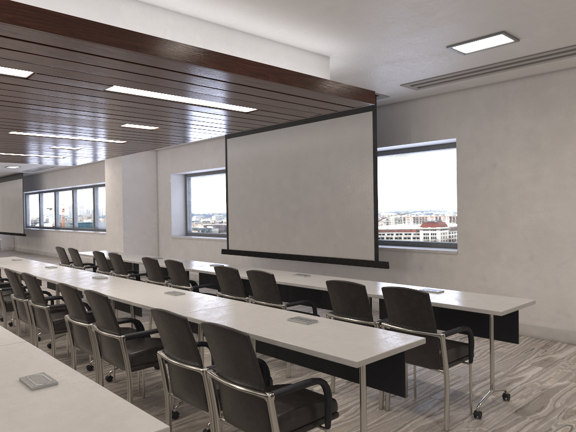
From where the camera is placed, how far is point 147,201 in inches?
457

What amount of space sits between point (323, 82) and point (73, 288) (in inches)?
102

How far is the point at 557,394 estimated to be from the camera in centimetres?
390

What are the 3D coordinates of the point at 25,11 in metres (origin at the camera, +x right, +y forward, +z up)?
(-1.40, 2.65, 1.09)

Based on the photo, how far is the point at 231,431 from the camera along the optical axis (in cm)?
333

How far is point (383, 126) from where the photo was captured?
7.04 meters

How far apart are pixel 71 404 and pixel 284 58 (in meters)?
3.38

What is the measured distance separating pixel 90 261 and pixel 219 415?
43.5 ft

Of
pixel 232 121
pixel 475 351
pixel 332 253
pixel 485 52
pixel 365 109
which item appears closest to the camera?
pixel 485 52

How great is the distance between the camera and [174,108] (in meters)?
4.80

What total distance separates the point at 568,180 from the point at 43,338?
6.18 metres

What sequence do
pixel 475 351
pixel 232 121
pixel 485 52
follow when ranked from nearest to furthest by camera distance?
1. pixel 485 52
2. pixel 475 351
3. pixel 232 121

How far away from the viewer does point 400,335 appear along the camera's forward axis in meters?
2.69

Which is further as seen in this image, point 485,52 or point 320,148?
point 320,148

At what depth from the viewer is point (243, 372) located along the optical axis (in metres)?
2.32

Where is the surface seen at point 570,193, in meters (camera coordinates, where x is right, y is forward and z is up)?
(3.01, 5.32, 0.25)

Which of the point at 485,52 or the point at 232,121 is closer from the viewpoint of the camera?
the point at 485,52

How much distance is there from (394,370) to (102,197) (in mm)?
13910

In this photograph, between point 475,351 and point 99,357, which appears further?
point 475,351

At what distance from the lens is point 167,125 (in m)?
5.73

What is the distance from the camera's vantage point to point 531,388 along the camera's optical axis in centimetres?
401

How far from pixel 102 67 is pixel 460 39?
2.97 meters

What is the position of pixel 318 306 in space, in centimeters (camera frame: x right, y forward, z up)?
(32, 523, -95)
